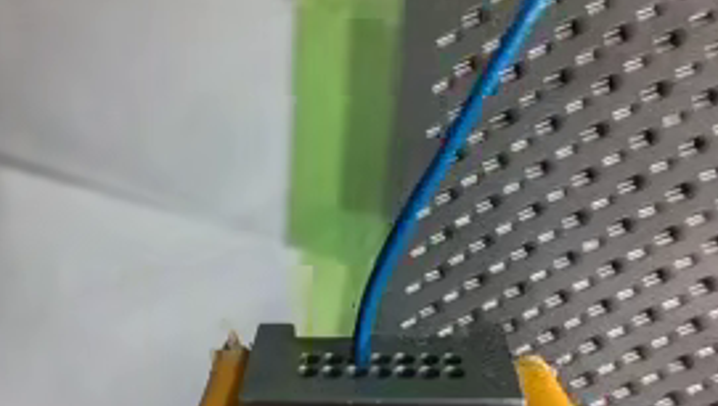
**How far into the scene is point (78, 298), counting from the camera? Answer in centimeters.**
48.4

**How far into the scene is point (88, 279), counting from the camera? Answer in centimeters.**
47.6

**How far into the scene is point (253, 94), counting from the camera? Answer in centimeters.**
39.6

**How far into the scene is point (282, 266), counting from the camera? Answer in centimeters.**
42.2

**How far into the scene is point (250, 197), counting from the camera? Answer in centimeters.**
41.5

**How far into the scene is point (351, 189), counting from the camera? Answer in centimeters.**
39.3

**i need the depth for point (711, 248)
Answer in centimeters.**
34.7

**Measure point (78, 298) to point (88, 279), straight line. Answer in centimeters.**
1.8

